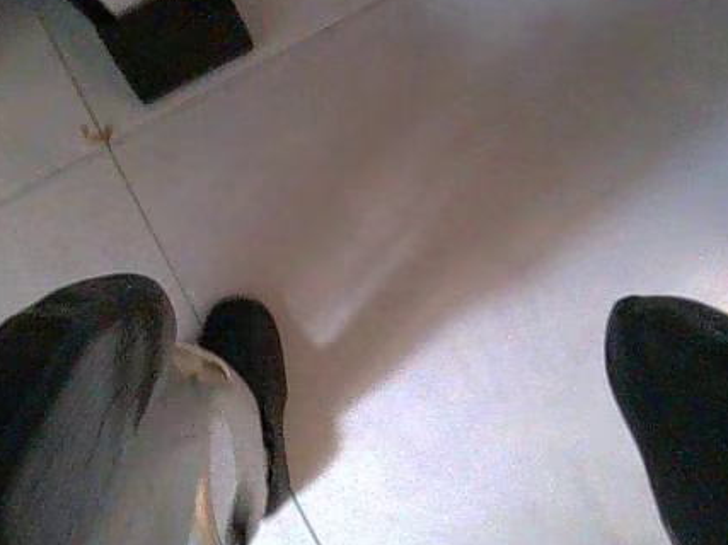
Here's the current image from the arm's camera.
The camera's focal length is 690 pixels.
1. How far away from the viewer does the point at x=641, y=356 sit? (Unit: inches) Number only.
3.7
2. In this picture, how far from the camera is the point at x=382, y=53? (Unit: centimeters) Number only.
60.3
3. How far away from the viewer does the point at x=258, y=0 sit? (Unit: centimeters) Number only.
59.3
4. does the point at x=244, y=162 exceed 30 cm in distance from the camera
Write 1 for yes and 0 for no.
1
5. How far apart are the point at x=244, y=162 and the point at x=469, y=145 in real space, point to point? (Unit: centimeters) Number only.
19.9
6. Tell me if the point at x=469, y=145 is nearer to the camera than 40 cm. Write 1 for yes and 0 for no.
0
